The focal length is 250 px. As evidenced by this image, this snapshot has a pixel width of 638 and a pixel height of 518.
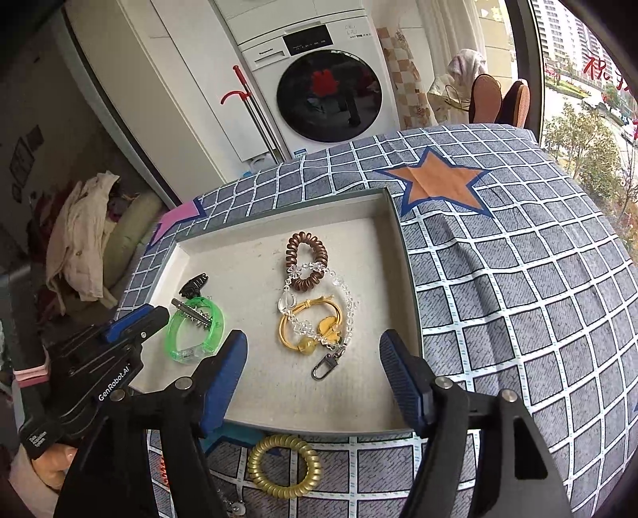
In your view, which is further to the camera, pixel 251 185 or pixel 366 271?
pixel 251 185

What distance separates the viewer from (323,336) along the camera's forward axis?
0.588 ft

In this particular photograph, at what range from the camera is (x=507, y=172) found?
22.7cm

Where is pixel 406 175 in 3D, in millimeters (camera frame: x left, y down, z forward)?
(-120, -124, 279)

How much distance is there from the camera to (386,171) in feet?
0.970

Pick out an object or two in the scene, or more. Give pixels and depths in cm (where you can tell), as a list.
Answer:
- gold coil (285,464): 13.7 cm
- tray (403,255): 17.9 cm
- bead chain (319,314)

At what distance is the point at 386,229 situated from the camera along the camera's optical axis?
9.17 inches

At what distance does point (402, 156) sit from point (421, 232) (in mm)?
154

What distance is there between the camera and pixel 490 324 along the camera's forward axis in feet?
0.480

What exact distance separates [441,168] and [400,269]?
18.0 centimetres

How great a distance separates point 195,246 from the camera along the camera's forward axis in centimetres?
31.2

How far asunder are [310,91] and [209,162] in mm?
556

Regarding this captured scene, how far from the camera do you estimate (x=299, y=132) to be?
1.076 m

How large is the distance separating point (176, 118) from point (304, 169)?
77.1 cm

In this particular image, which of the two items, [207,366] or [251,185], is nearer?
[207,366]

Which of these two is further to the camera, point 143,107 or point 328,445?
point 143,107

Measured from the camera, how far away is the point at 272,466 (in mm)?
138

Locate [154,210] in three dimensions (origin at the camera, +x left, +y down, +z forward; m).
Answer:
(0.748, -0.294, 0.964)
